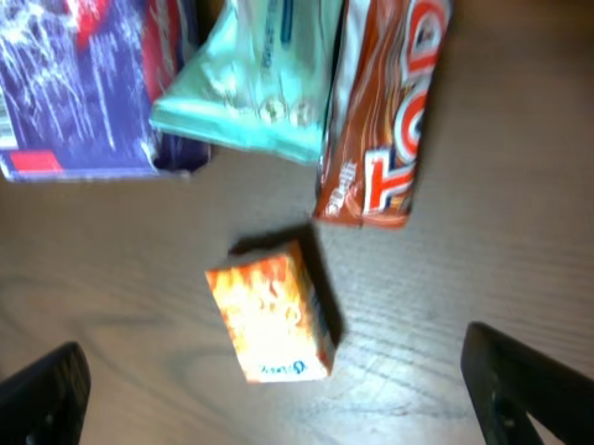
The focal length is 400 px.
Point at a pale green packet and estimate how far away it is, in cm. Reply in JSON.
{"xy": [245, 99], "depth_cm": 16.6}
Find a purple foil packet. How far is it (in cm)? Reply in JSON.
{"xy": [74, 61], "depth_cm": 18.0}
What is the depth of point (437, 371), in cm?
21.3
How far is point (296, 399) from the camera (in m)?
0.26
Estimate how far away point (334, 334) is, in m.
0.23
